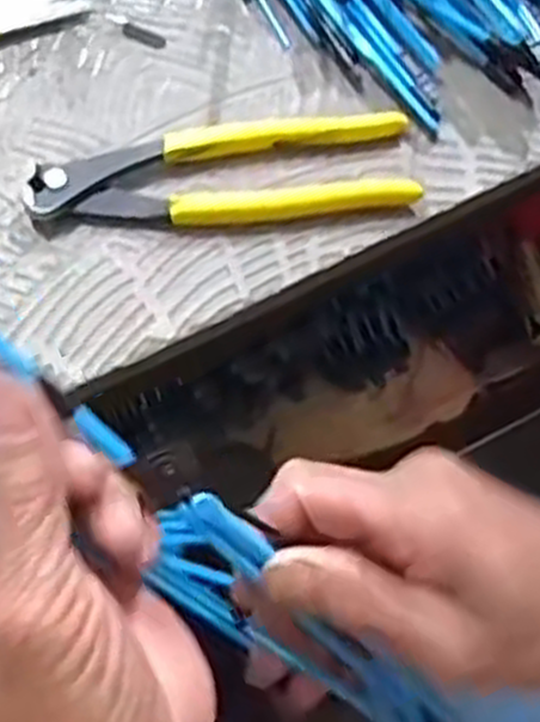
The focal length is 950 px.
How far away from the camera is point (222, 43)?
1.441 feet

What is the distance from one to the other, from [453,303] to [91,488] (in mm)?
779

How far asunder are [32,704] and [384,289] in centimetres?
74.9

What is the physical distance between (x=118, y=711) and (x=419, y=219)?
0.795ft

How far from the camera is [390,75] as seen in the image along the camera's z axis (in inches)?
16.57

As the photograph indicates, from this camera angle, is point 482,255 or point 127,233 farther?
point 482,255

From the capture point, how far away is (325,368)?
0.950 meters

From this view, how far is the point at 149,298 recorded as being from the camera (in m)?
0.389

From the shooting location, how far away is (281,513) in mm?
291

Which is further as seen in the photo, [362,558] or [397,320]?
[397,320]

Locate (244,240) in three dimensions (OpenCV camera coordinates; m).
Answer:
(-0.011, -0.051, 0.399)

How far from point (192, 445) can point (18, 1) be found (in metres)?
0.559

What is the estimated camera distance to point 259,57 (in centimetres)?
43.7

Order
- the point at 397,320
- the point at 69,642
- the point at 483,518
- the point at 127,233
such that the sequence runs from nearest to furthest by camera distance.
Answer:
the point at 69,642
the point at 483,518
the point at 127,233
the point at 397,320

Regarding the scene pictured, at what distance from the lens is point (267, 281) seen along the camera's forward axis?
0.392 meters

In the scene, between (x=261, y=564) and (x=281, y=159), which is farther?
(x=281, y=159)

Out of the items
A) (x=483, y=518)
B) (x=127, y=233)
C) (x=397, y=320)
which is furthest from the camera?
(x=397, y=320)

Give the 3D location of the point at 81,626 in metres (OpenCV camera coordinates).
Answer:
(-0.044, 0.061, 0.230)

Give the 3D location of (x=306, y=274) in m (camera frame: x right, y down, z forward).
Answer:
(0.015, -0.036, 0.396)

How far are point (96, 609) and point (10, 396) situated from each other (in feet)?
0.180

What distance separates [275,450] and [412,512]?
698 mm

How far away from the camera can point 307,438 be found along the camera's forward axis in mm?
982

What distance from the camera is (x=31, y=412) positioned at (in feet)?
0.764
